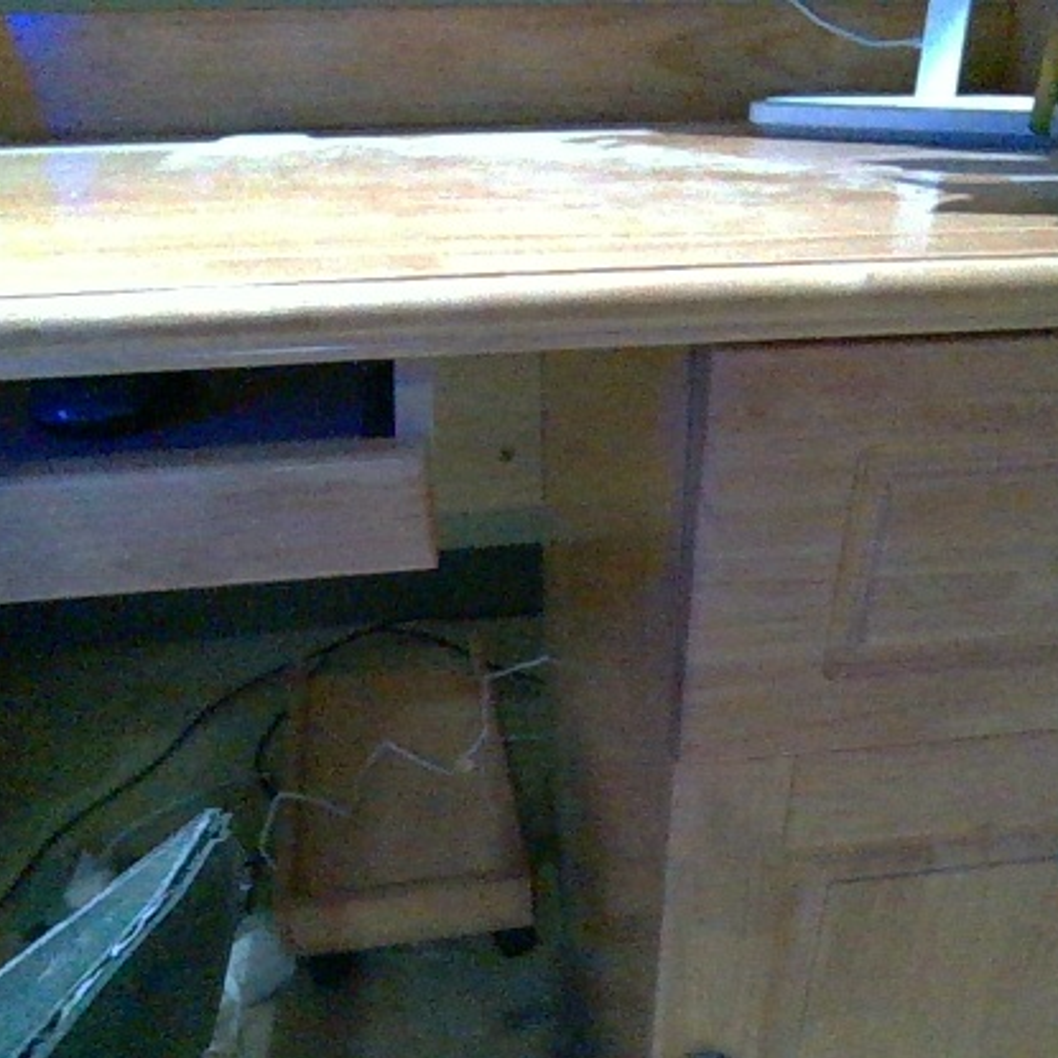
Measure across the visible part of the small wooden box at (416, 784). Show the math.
Physical size ~ 24.8 cm
Edges: (273, 806), (507, 771)
Apparent size = sqrt((507 - 273)**2 + (806 - 771)**2) = 237 px
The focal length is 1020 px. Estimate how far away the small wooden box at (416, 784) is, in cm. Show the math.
Distance = focal length * physical size / apparent size = 1020 * 24.8 / 237 = 106.7 cm
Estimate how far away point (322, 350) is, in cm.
33.4
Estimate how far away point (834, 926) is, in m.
0.54
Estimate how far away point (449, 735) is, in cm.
115.3
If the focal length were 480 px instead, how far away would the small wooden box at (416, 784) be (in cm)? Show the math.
Distance = focal length * physical size / apparent size = 480 * 24.8 / 237 = 50.2 cm
